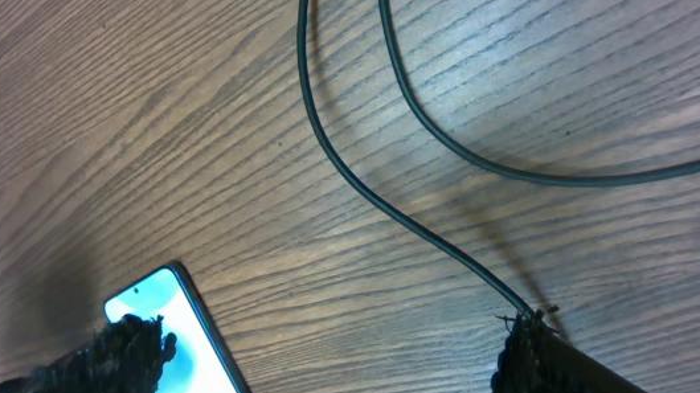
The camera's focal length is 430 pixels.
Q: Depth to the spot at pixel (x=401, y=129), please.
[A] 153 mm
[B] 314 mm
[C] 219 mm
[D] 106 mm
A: C
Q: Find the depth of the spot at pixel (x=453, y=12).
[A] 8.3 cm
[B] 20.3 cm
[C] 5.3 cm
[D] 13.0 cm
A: B
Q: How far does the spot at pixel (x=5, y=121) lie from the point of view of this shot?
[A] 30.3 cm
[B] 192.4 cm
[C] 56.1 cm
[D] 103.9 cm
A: A
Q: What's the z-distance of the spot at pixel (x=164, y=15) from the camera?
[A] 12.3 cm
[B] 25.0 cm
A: B
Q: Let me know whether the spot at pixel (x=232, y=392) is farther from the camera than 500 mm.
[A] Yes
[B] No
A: B
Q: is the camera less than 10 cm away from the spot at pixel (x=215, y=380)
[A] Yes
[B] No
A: B
